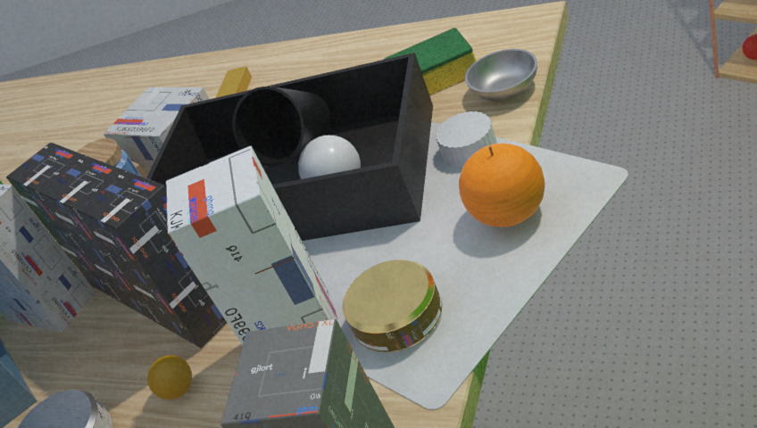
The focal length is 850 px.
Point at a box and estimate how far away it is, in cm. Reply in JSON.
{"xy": [118, 237], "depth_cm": 73.0}
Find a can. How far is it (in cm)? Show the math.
Pixel: (392, 306)
Edges: (350, 326), (435, 284)
Apparent span = sqrt((435 - 350)**2 + (326 - 284)**2) = 95 px
Physical span ~ 8.2 cm
Depth = focal length * physical span / apparent span = 850 * 8.2 / 95 = 73.4 cm
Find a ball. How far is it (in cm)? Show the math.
Pixel: (170, 377)
Edges: (147, 377), (191, 377)
Apparent span = 191 - 147 = 44 px
Physical span ~ 3.8 cm
Depth = focal length * physical span / apparent span = 850 * 3.8 / 44 = 73.4 cm
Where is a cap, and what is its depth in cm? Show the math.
Pixel: (464, 136)
Edges: (441, 152), (489, 118)
Apparent span = sqrt((489 - 441)**2 + (152 - 118)**2) = 59 px
Physical span ~ 6.3 cm
Depth = focal length * physical span / apparent span = 850 * 6.3 / 59 = 90.8 cm
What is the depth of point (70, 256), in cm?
91.7
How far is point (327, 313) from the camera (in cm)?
73.3
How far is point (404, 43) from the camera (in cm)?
113.3
